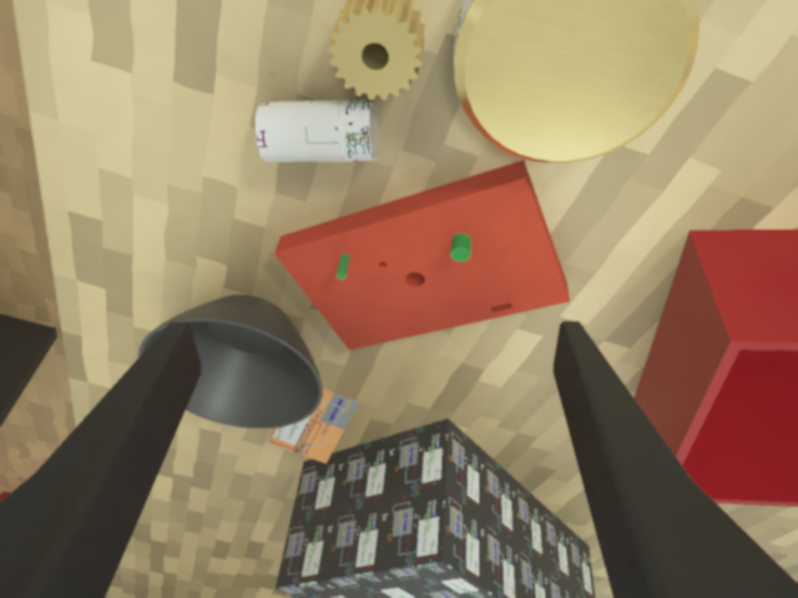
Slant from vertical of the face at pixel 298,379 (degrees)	33
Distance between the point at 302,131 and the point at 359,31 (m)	0.050
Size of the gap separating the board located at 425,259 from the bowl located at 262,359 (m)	0.018
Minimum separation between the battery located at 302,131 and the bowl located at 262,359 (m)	0.092
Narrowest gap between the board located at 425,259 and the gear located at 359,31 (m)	0.061
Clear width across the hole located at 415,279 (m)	0.011
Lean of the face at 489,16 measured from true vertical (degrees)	89
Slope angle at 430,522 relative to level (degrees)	90
